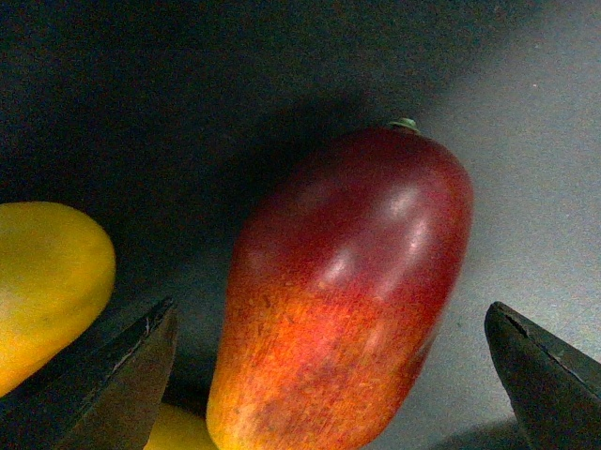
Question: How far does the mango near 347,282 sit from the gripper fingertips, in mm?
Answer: My estimate: 16 millimeters.

